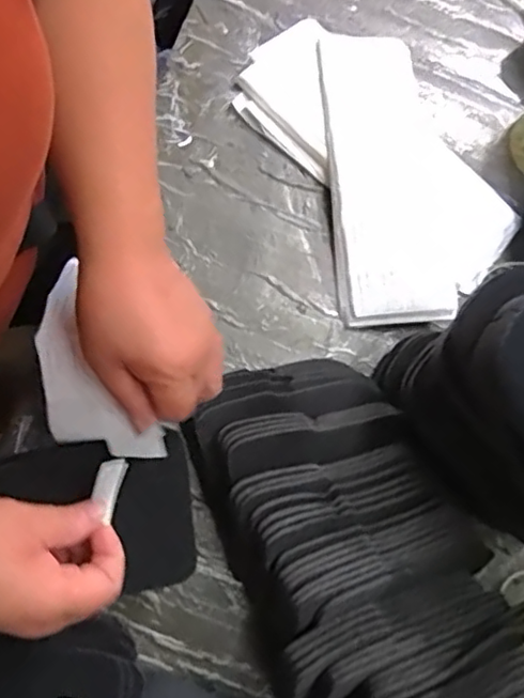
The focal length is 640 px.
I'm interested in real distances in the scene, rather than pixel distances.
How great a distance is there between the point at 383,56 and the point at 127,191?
1.129 feet

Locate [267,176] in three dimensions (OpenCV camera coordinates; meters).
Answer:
(0.005, -0.152, 0.556)

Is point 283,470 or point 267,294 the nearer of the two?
point 283,470

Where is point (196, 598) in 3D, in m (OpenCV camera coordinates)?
(-0.051, 0.188, 0.498)

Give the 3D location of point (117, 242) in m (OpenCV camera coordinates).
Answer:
(-0.083, -0.061, 0.356)

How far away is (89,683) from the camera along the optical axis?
433mm

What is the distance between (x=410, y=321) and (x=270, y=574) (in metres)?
0.233

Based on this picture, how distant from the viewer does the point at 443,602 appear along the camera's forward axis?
457 mm

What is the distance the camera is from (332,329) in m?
0.546

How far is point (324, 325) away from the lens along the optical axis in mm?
545

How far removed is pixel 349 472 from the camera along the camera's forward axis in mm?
462

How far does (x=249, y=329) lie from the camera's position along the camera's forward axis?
0.536 metres

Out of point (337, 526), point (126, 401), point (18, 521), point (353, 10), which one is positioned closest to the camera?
point (18, 521)

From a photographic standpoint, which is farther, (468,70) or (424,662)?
(468,70)

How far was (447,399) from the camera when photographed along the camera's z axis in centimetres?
44.2

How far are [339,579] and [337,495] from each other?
0.176 ft

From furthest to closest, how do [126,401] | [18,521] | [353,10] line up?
[353,10] > [126,401] > [18,521]

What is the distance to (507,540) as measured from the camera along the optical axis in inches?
21.13

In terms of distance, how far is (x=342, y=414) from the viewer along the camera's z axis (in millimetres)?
481

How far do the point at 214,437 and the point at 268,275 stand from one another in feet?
0.497

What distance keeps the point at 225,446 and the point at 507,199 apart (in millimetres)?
336

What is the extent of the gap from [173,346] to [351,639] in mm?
219

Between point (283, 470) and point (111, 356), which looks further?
point (283, 470)
